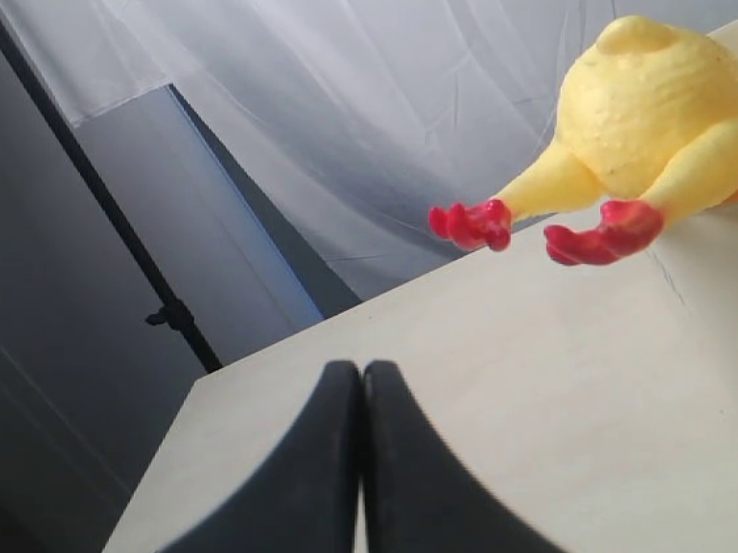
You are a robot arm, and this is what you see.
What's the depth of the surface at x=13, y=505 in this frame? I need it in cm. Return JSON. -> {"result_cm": 135.1}
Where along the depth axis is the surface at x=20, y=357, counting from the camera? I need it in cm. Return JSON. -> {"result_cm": 121.8}
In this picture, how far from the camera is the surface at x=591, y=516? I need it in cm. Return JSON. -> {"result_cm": 36.4}
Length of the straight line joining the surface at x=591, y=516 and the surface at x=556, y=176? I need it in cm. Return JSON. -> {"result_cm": 19.8}
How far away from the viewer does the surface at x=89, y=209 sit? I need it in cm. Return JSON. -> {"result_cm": 107.4}
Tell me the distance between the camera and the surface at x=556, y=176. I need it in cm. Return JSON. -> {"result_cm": 27.4}
